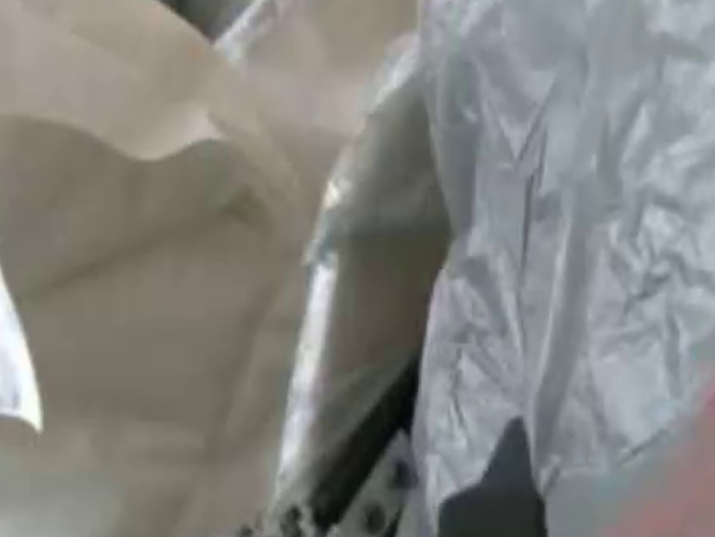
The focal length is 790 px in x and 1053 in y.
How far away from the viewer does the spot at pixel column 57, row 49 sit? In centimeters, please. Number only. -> 36
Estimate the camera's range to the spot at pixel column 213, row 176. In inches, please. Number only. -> 15
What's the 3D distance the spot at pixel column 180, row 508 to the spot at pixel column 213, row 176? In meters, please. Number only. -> 0.13
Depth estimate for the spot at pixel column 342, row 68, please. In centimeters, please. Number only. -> 54
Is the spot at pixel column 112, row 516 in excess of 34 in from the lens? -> no
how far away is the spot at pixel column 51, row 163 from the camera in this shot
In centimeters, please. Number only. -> 35
